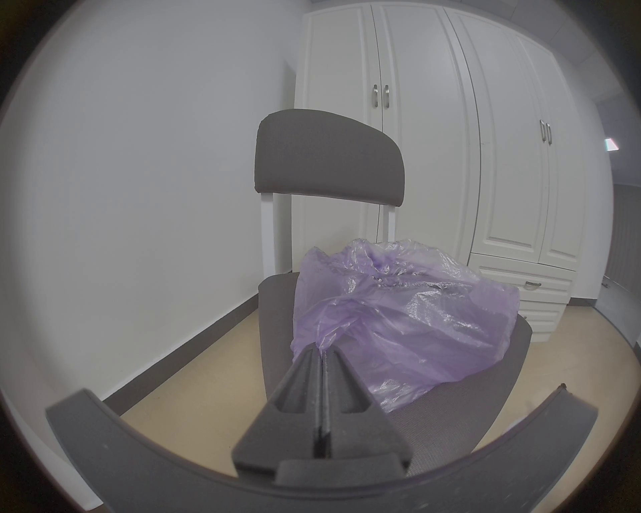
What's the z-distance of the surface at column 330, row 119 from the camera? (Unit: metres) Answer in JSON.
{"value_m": 0.325}

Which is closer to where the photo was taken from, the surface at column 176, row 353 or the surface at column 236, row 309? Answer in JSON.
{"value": "surface at column 176, row 353"}

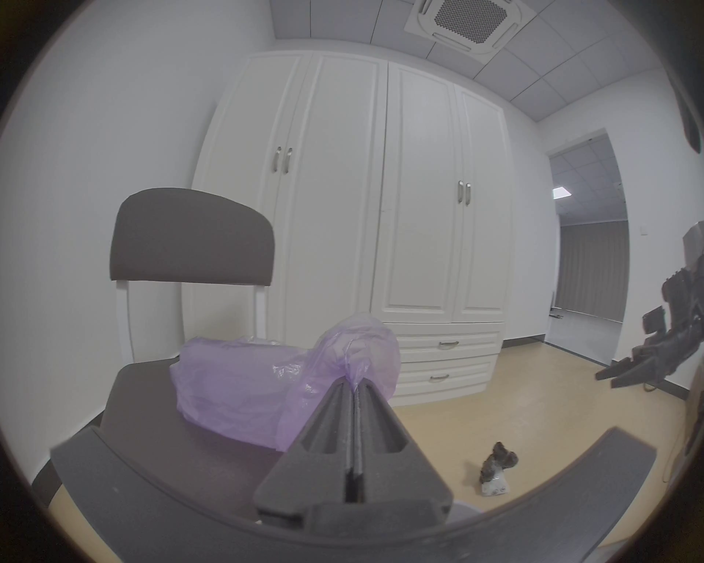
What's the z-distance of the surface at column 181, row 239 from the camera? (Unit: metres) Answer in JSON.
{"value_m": 0.306}

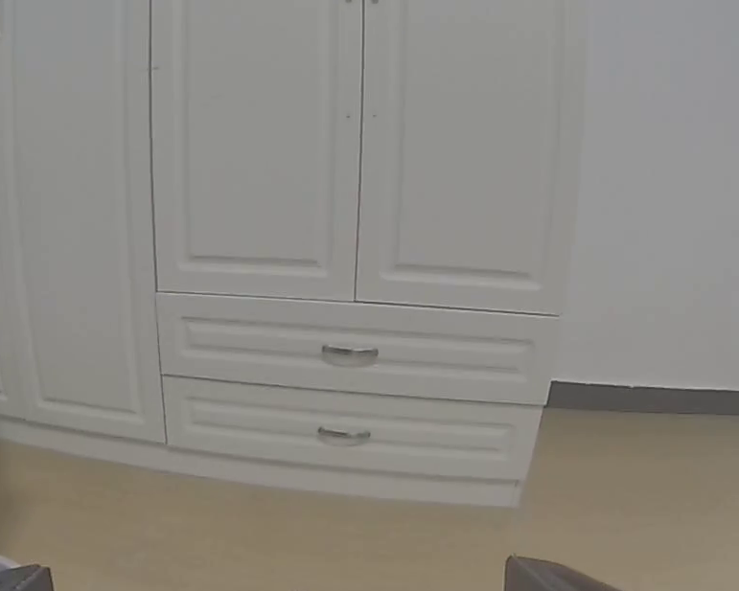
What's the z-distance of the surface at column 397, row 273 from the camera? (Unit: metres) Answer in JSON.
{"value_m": 0.930}

